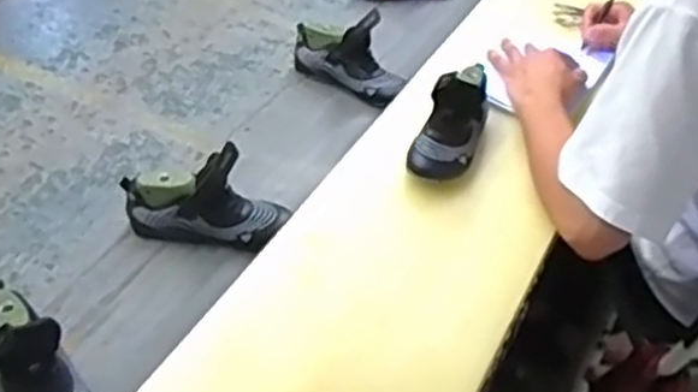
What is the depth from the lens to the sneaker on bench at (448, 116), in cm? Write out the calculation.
Edges: (478, 64), (430, 181)
Physical size parallel to the image plane ≈ 15.6 cm
Size in pixels = √((478 - 430)² + (181 - 64)²) = 126 px
Focal length ≈ 820 px
Distance = focal length × physical size / size in pixels = 820 × 15.6 / 126 = 101.5 cm
